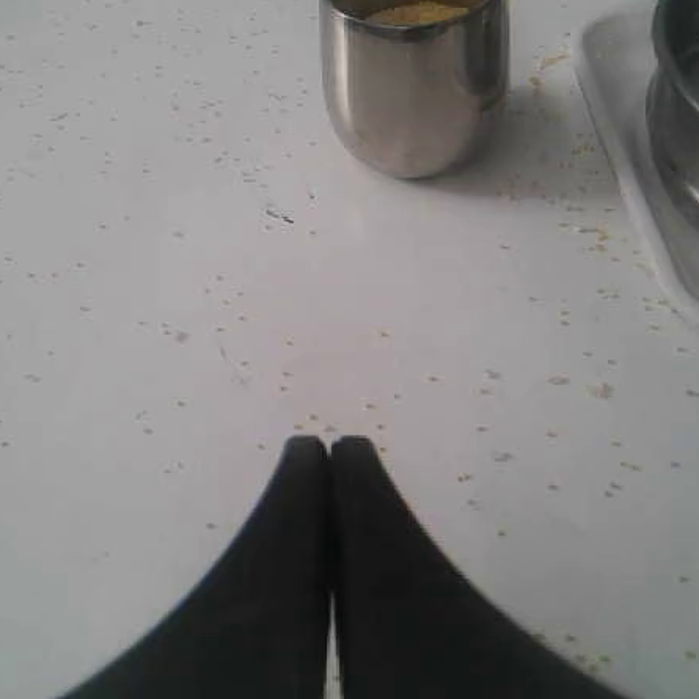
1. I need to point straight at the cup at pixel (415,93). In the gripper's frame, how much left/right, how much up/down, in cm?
3.3 right / 4.0 up
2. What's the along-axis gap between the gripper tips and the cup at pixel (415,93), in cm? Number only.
18.0
